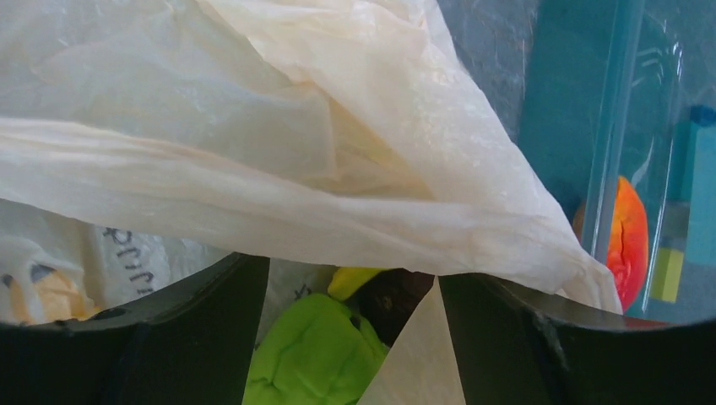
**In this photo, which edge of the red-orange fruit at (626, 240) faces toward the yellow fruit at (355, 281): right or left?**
left

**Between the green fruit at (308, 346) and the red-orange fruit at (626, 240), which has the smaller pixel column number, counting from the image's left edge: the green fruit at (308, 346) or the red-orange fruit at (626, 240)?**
the green fruit

